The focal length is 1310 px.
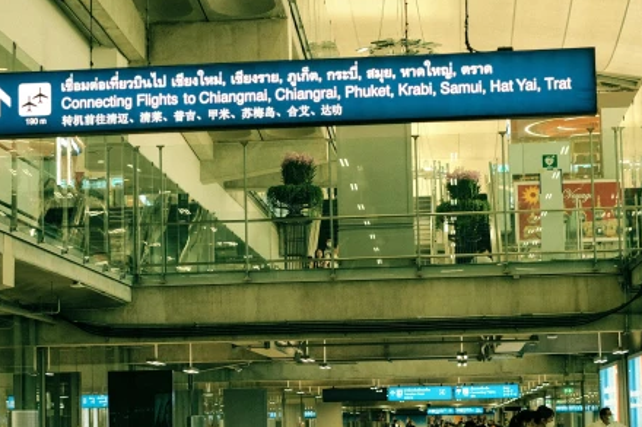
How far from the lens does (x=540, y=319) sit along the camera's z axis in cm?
2441

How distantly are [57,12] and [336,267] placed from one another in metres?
7.09

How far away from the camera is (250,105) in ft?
40.4

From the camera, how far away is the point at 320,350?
128 ft

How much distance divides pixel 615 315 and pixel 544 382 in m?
33.7

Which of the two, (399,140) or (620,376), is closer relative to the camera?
(399,140)

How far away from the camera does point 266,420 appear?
56.1 meters

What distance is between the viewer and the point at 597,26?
48.3 meters

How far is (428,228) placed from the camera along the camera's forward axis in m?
25.2

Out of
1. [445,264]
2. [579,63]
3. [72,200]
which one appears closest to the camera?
[579,63]

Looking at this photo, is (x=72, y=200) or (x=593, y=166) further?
(x=593, y=166)

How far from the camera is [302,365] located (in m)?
47.5

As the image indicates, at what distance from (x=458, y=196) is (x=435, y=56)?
1331 cm

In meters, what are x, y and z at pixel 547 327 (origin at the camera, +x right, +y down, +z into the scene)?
(4.21, 2.12, 24.67)

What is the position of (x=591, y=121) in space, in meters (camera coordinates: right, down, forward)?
(8.10, -2.75, 40.04)

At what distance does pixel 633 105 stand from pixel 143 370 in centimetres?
1158

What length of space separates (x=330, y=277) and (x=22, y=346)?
20.4 feet

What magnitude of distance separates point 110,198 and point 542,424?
8.47 m

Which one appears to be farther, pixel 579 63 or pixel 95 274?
pixel 95 274

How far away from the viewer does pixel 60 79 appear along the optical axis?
1259cm

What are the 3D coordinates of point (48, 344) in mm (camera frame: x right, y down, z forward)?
(-5506, 2657, 26158)

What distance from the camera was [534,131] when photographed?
3493cm

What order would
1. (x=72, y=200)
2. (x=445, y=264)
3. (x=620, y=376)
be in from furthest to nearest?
(x=620, y=376) → (x=445, y=264) → (x=72, y=200)
